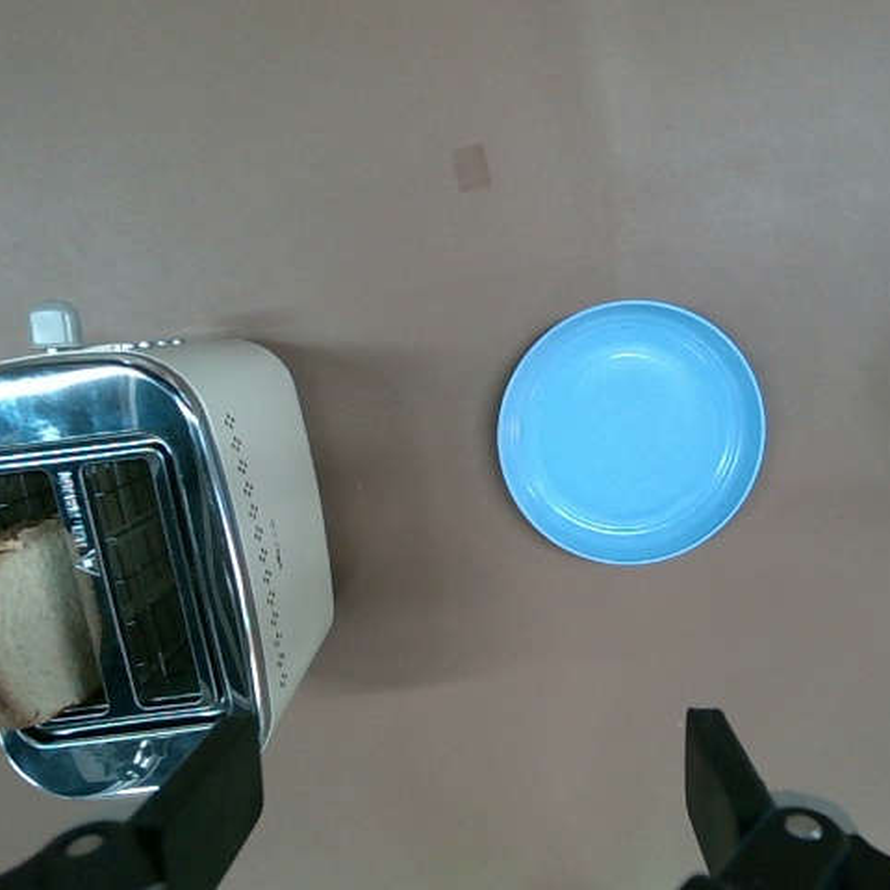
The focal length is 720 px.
1. Do the jaws appear to the left of the blue plate near (631, 431)?
yes
2. If you use the pale bread slice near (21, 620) as a reference, is the blue plate near (631, 431) on the left or the right in the photo?
right
3. Should the gripper move right or left so that it ends up farther from the toaster?
right
4. Gripper should close in on the toaster. Down or up in the image?
up
5. Using the pale bread slice as the baseline, is the blue plate near (631, 431) closer to the camera or farther from it?
farther
